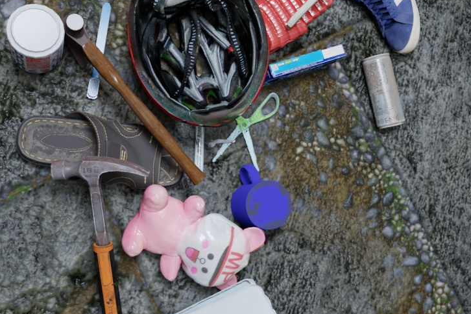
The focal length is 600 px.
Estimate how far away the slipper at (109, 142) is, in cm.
93.6
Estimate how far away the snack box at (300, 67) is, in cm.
105.8
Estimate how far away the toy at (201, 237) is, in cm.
95.5
